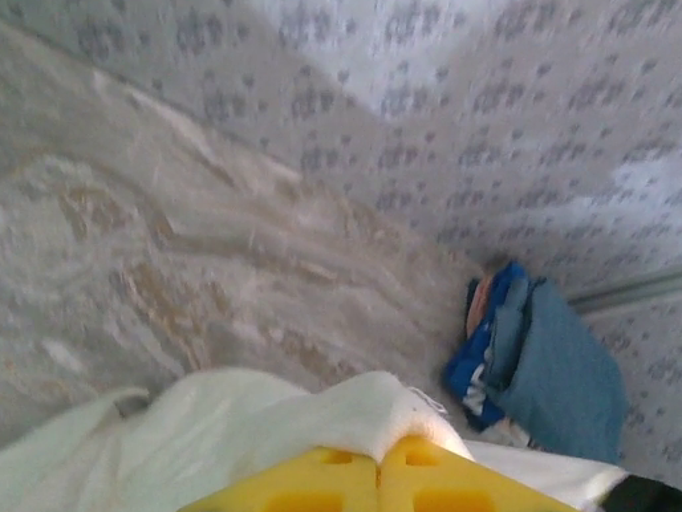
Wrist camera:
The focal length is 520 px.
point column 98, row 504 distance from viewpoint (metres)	0.285
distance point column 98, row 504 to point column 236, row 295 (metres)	0.236
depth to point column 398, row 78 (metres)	0.463
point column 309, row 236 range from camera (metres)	0.580
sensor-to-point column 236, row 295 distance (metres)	0.498
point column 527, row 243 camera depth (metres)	0.715
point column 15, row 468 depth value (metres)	0.308
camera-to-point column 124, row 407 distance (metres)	0.398
